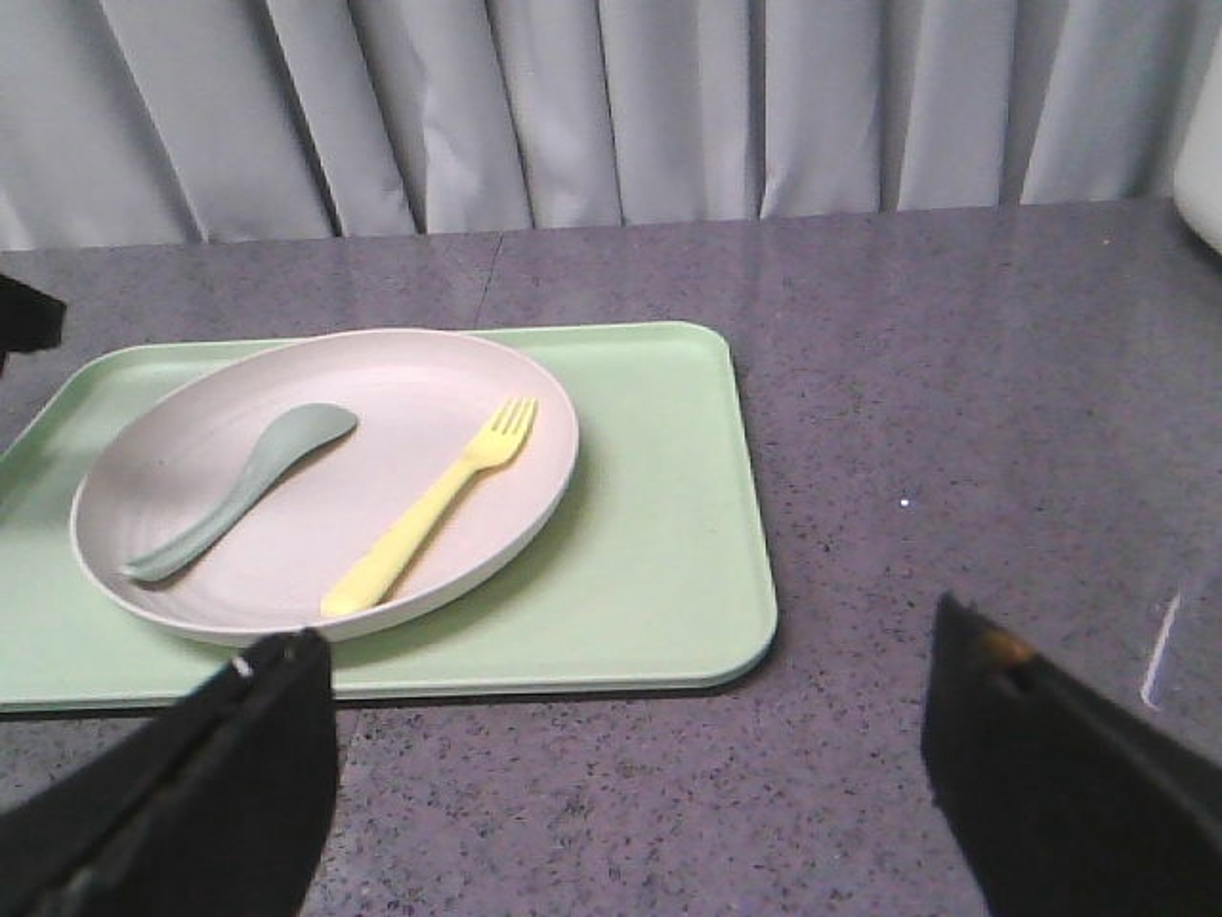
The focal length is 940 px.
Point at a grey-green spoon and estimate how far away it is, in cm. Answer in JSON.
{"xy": [302, 428], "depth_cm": 47.5}
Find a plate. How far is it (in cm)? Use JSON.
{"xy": [422, 390], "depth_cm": 52.0}
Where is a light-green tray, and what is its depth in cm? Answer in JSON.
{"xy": [642, 587], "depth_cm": 39.3}
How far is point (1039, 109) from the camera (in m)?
0.659
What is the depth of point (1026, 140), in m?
0.674
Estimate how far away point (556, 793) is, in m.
0.321
